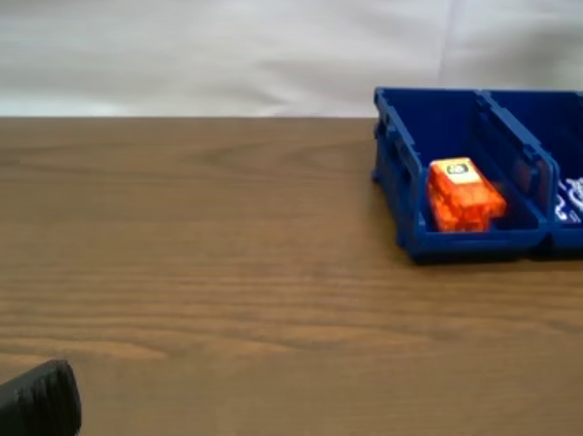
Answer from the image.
side offset from the gripper to the candy wrappers seen at [464, 191]: right 8.3cm
fingertip advance needed to reach the tray seen at [472, 246]: 26.0cm
required lateral move for the tray seen at [472, 246]: right
jaw tips to the candy wrappers seen at [464, 191] forward along the approach axis: 29.8cm
